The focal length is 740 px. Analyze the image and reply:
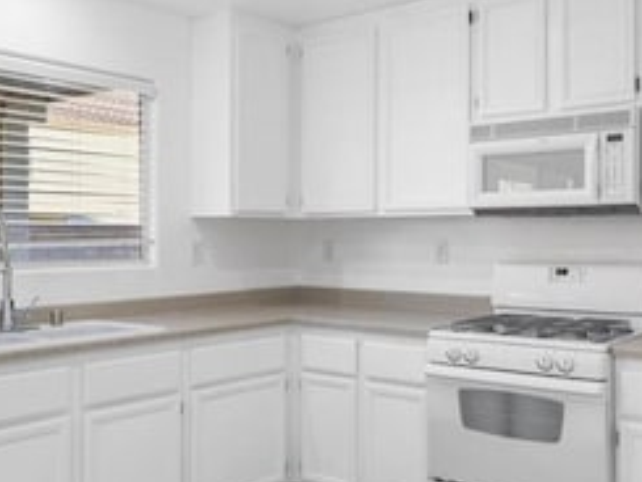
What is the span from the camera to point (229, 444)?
3.41 m

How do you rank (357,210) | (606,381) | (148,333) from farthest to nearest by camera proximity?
1. (357,210)
2. (148,333)
3. (606,381)

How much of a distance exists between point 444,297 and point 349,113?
42.3 inches

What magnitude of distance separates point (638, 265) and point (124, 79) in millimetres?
2583

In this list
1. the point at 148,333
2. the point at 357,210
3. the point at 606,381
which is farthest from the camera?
the point at 357,210

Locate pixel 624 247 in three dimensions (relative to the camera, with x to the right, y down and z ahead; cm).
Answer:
(136, 3, 315)

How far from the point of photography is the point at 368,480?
3374 mm

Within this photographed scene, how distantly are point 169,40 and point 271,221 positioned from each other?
1124 millimetres

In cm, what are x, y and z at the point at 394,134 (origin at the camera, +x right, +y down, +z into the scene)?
(39, -52, 369)

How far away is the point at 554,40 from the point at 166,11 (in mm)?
1993

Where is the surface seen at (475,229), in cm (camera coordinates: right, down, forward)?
(81, -6, 372)

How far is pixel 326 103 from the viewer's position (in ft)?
13.2

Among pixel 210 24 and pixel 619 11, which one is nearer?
pixel 619 11

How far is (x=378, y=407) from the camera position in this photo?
3.34 metres

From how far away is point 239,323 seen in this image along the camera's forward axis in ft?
11.3

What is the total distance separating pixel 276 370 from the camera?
3616 millimetres

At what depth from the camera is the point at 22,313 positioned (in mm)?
3364

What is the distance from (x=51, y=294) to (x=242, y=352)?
87 centimetres

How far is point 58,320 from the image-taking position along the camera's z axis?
11.4 feet

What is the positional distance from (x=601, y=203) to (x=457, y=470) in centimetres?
123

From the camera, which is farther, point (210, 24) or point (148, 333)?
point (210, 24)

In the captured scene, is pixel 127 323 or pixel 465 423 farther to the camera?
pixel 127 323

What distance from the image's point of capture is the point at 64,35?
360 cm
